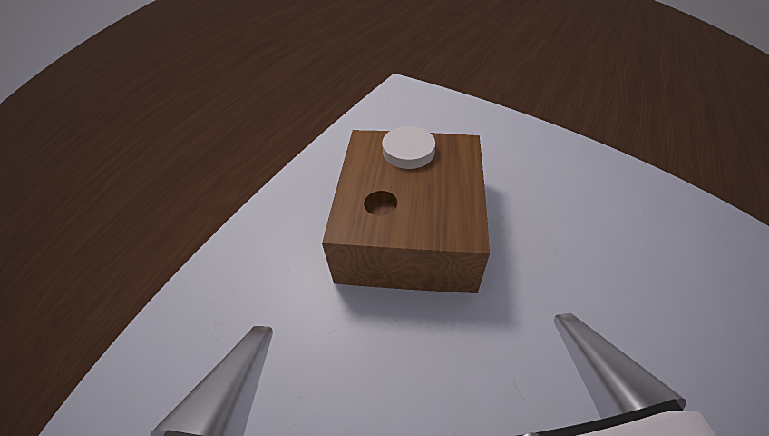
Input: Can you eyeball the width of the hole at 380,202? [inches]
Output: 1.0
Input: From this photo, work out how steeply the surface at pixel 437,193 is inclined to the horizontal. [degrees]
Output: 0
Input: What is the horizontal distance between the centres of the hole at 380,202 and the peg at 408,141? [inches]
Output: 2.6
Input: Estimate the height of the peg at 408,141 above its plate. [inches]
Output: 0.4
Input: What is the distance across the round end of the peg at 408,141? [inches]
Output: 1.8
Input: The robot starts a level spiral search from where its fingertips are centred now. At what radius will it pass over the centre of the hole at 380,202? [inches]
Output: 6.1
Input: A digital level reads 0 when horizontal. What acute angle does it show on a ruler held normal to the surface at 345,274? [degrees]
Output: 0
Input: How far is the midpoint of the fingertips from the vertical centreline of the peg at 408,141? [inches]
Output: 8.4
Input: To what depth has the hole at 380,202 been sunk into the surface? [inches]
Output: 0.5
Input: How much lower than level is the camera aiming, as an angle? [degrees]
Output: 50
